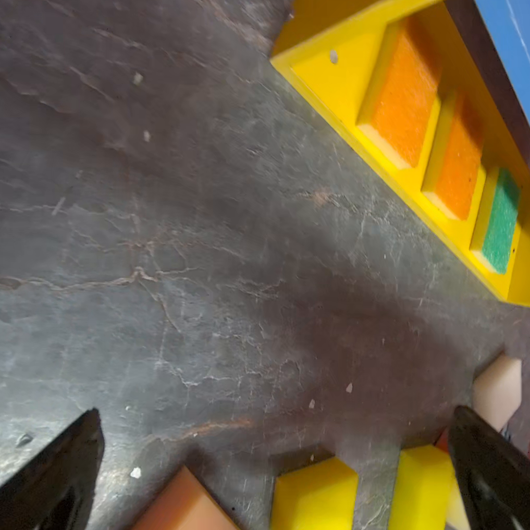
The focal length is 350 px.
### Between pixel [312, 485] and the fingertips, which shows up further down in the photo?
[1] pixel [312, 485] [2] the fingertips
1

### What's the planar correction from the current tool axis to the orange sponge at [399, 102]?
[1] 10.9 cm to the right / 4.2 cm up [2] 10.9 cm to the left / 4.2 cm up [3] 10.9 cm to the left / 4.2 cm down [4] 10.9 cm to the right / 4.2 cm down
1

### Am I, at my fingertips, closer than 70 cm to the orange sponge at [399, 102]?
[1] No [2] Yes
2

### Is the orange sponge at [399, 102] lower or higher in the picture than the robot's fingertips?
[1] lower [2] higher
2

